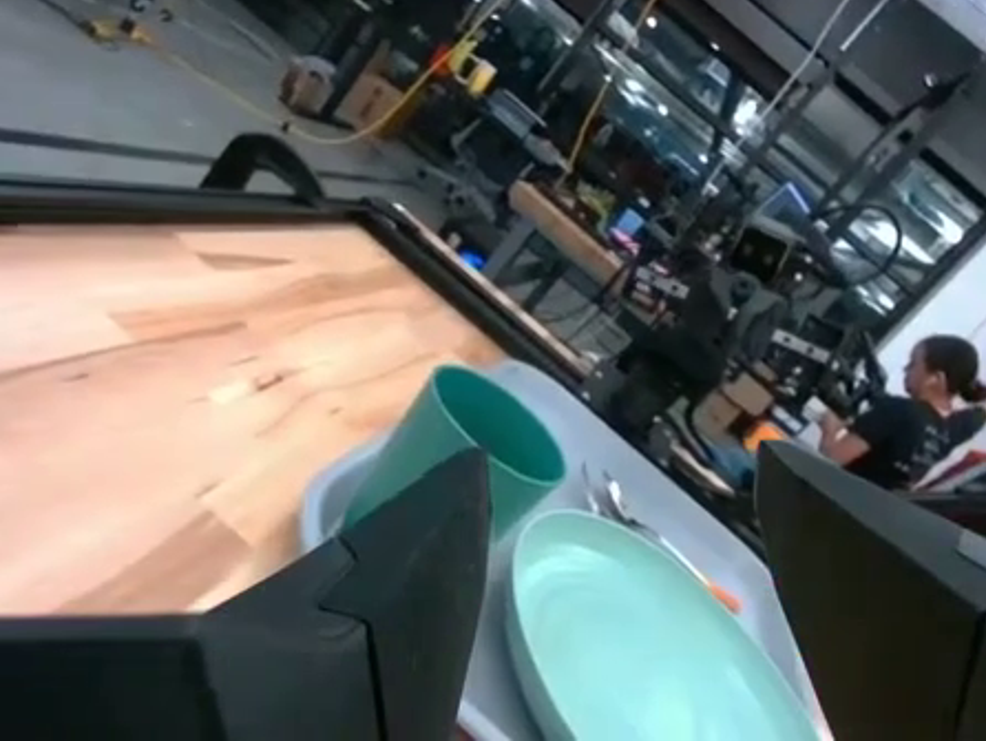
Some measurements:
If I'm the end effector, what's the offset to the plate at 644,666 from my fingertips?
Answer:
Right by 4.5 centimetres; down by 28.1 centimetres; forward by 25.4 centimetres
The gripper needs to line up with the cup at 516,443; what side-to-side move does that take?
Answer:
Left by 3.1 centimetres
What is the projected distance from the fingertips to the cup at 516,443 along the approach direction?
Answer:
About 23.1 centimetres
